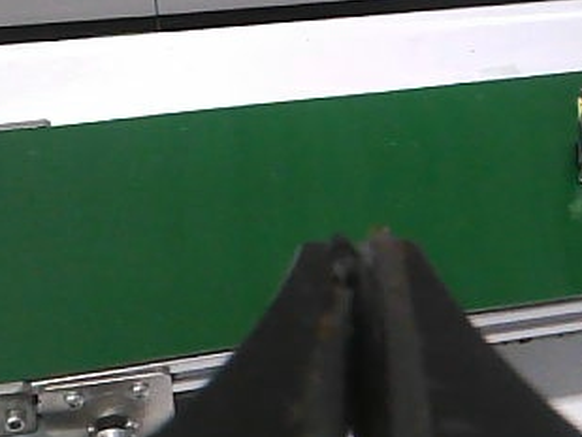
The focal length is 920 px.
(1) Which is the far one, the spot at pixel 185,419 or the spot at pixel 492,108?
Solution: spot at pixel 492,108
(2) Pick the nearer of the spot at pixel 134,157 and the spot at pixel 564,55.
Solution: spot at pixel 134,157
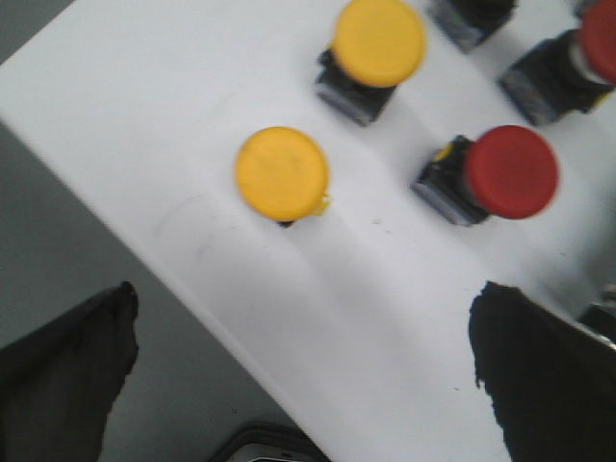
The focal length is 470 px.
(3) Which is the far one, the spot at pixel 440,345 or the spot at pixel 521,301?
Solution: spot at pixel 440,345
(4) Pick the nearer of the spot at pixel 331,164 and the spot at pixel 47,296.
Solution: spot at pixel 331,164
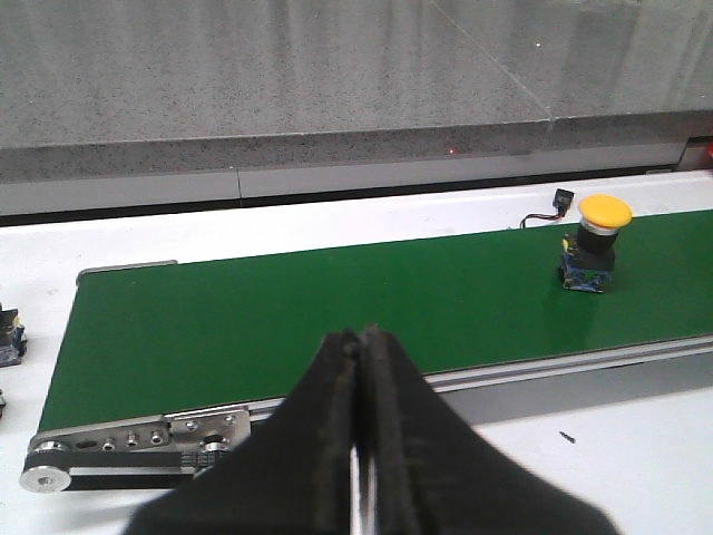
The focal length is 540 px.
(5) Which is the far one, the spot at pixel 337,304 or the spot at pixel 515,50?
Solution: spot at pixel 515,50
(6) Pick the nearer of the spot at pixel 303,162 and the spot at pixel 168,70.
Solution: spot at pixel 303,162
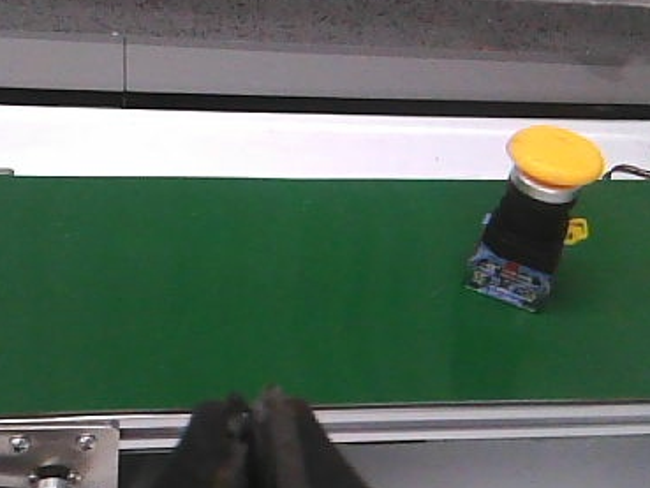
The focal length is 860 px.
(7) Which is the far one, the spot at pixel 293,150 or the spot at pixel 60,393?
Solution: spot at pixel 293,150
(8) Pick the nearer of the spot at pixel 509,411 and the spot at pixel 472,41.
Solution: spot at pixel 509,411
